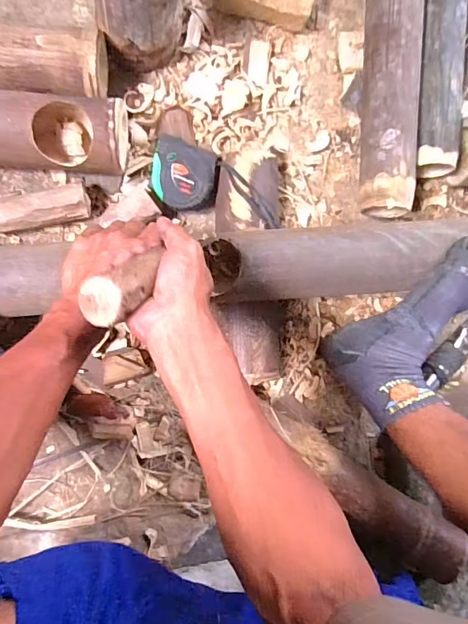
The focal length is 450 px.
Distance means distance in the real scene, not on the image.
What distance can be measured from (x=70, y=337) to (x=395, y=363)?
1.173 ft

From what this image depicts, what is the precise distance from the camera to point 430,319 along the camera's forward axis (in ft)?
1.678

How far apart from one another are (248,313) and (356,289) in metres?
0.128

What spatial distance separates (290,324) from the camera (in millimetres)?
608

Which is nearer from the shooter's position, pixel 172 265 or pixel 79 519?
pixel 172 265

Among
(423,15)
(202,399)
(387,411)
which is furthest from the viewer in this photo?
(423,15)

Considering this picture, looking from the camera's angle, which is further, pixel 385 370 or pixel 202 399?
pixel 385 370

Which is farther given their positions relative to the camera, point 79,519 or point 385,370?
point 79,519

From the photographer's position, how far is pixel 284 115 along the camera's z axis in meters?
0.607

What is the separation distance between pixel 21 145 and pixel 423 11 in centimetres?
49.4

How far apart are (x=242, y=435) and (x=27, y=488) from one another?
40.9 centimetres

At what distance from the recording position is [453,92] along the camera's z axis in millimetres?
566

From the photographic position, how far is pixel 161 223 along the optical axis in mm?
423

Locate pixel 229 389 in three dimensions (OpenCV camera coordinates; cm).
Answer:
(-0.4, 6.1, 35.0)

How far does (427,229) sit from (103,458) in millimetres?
499

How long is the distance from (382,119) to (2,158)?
0.436 m

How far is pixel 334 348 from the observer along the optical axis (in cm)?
59.1

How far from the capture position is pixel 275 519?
316mm

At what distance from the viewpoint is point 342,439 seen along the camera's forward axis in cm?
60.4

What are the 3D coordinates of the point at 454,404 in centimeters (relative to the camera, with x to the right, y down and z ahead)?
(31.1, 13.2, 64.8)

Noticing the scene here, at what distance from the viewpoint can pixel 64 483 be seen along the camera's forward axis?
1.953 feet

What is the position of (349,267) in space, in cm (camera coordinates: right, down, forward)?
(12.6, -4.7, 50.4)

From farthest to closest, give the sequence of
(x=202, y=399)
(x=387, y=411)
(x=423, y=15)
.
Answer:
(x=423, y=15), (x=387, y=411), (x=202, y=399)
